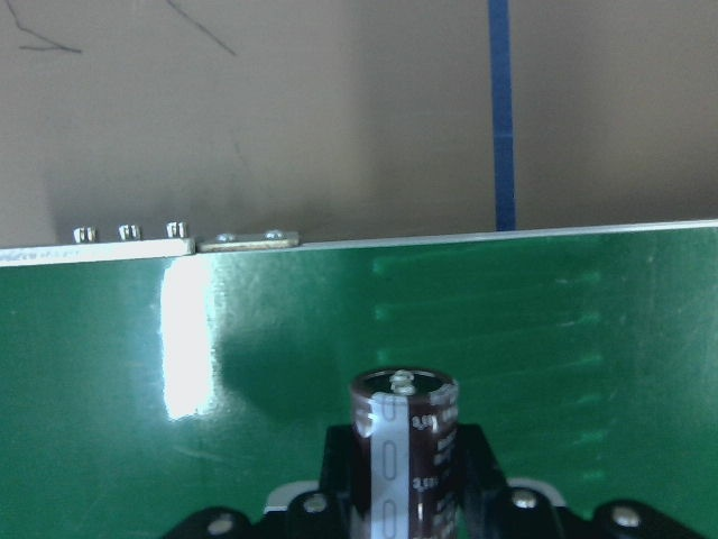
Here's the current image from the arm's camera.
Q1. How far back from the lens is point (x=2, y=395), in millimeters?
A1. 161 mm.

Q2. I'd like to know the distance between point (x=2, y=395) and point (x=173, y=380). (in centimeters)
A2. 5.2 cm.

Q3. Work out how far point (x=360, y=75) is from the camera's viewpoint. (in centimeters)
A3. 23.6 cm.

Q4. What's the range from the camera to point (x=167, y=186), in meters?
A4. 0.229 m.

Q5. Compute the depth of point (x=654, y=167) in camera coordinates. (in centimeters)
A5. 25.9 cm.

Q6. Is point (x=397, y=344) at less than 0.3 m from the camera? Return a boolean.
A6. True

